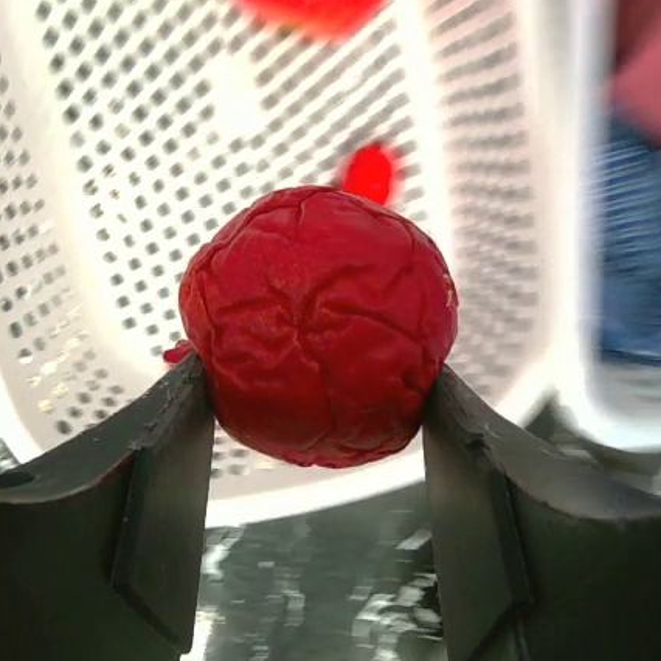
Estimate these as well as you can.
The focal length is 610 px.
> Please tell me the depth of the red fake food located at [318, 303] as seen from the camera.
That's 11.4 cm.
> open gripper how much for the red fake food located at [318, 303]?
Maybe 5.7 cm.
